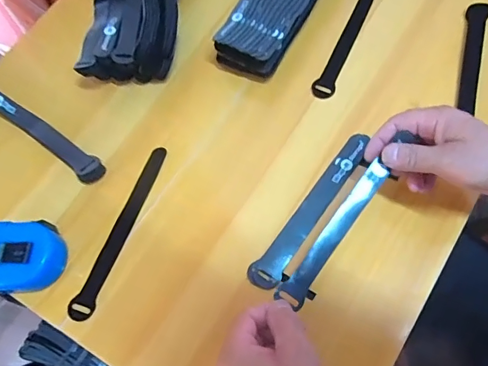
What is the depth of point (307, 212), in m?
0.451
